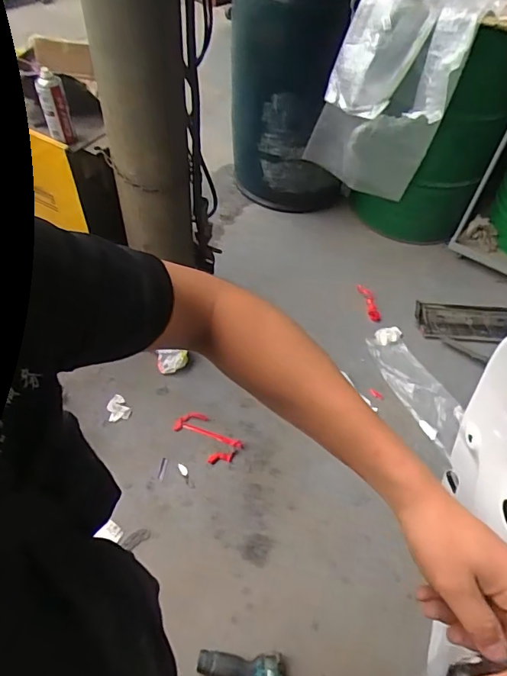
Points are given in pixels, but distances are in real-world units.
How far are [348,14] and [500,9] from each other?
0.459 meters

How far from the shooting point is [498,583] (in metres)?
0.325

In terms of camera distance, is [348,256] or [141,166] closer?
[141,166]

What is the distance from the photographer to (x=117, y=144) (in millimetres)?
1283

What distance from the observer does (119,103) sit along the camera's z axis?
1201 millimetres

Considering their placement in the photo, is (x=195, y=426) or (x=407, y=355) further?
(x=407, y=355)

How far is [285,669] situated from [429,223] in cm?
167.2

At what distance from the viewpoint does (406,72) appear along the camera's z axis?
5.159 ft

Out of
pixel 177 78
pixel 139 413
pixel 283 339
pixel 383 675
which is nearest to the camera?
pixel 283 339

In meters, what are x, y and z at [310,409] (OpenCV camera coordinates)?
(0.046, 0.058, 0.392)

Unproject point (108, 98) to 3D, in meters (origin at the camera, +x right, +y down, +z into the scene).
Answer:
(-0.365, -0.603, 1.207)

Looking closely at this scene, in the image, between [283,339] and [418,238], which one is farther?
[418,238]

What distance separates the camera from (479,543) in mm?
335

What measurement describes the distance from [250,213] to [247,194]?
13.0cm

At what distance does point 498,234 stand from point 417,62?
79.8 cm

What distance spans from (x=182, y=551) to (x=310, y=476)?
436mm

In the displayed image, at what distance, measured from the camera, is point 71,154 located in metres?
1.353

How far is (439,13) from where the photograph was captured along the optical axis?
1.436 meters

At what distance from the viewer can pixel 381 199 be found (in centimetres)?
200.7

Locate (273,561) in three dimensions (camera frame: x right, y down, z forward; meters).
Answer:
(0.057, 0.627, 1.350)

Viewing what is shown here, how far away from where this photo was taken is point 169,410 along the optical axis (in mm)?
1624

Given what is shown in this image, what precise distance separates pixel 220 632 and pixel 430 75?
1731mm

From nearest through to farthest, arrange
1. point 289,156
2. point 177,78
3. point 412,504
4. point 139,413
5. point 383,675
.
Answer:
point 412,504 → point 383,675 → point 177,78 → point 139,413 → point 289,156
